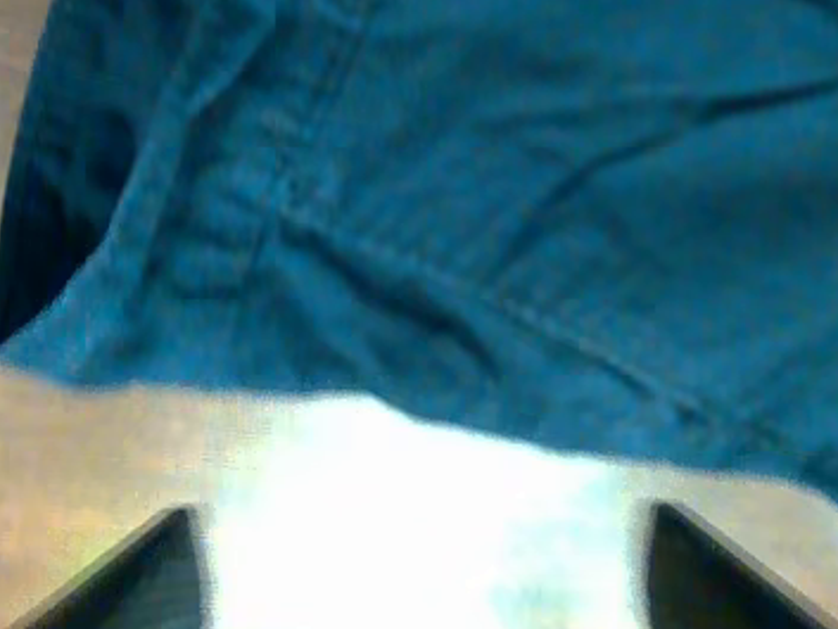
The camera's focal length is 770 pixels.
The sideways correction needed to align the end effector with the fabric at pixel (x=665, y=126) is 5.3 cm to the right.
Looking through the wrist camera, the vertical separation between the gripper's forward line and the fabric at pixel (x=665, y=126) is 2.6 cm up.
The axial distance from the jaws to the fabric at pixel (x=665, y=126) is 9.6 cm.
